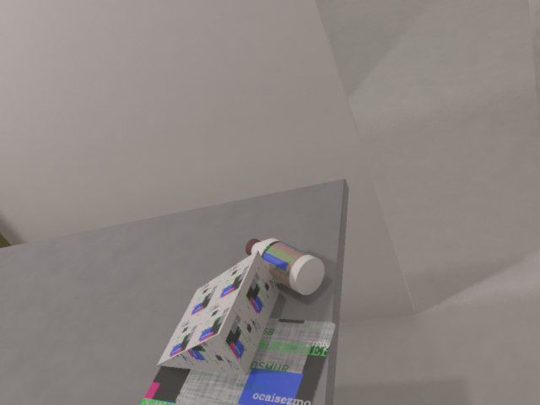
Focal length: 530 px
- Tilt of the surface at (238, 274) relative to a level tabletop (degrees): 30
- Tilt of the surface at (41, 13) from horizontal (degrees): 90
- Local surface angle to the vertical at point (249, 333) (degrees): 0
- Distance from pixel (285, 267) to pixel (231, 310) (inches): 4.7
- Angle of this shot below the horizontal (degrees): 34
